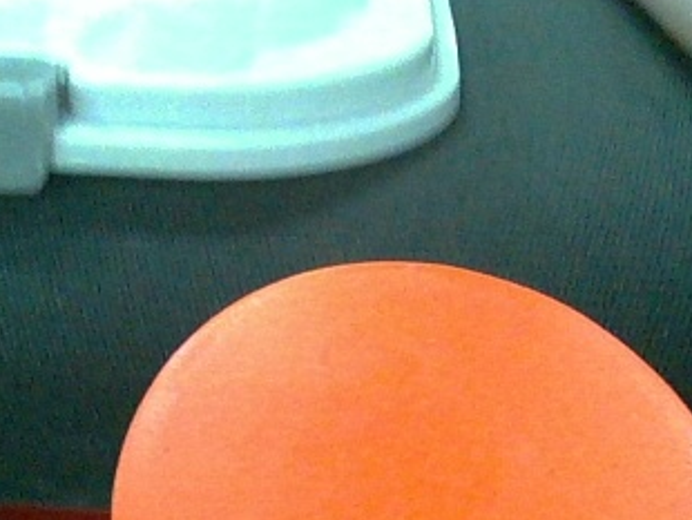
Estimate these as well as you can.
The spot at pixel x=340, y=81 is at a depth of 8.2 inches.
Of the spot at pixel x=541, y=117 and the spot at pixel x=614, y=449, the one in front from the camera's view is the spot at pixel x=614, y=449.
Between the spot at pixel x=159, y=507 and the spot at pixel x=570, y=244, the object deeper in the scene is the spot at pixel x=570, y=244.
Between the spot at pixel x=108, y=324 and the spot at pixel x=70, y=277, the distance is 0.5 inches.
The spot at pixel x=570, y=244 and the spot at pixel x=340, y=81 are 2.5 inches apart.
